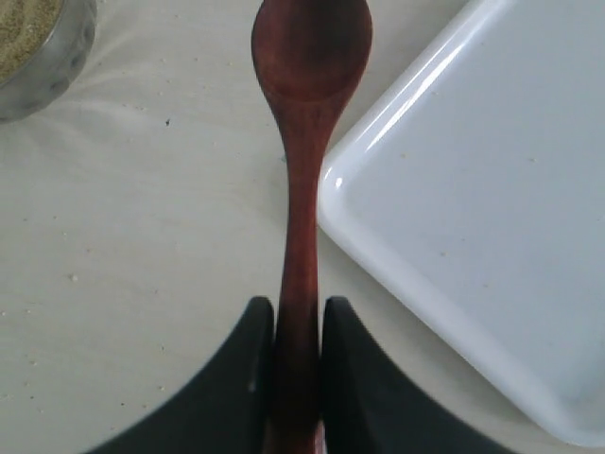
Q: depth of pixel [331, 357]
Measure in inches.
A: roughly 3.7in
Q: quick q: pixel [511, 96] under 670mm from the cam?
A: yes
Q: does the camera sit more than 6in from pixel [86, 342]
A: yes
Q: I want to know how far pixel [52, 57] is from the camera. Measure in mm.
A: roughly 239mm
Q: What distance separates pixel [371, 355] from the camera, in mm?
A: roughly 89mm
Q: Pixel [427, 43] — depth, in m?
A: roughly 0.282m
